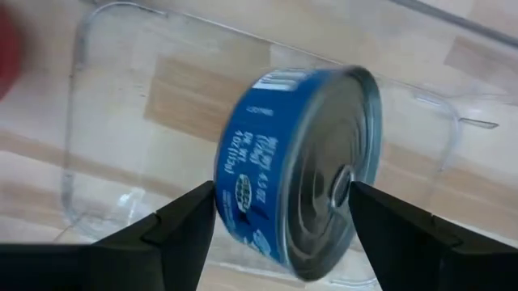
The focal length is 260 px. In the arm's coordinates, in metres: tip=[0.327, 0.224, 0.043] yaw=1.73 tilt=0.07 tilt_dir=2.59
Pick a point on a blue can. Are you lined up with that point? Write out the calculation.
Blue can: at (301, 141)
Spot straight below the gripper: (284, 191)
Error right in the picture ~ 0.002 m
Error up in the picture ~ 0.027 m
Picture right, in the arm's axes = (cos(yaw), sin(yaw)) = (cos(1.73), sin(1.73)) = (-0.159, 0.987)
Picture up, in the arm's axes = (-sin(yaw), cos(yaw)) = (-0.987, -0.159)
Move = error right * picture right + error up * picture up = 0.002 * (-0.159, 0.987) + 0.027 * (-0.987, -0.159) = (-0.027, -0.002) m
Target = tip + move = (0.327, 0.224) + (-0.027, -0.002) = (0.300, 0.222) m
Length of the move = sqrt((-0.027)**2 + (-0.002)**2) = 0.027 m
Lined up (within 0.02 m)? 0.027 >= 0.02, so no
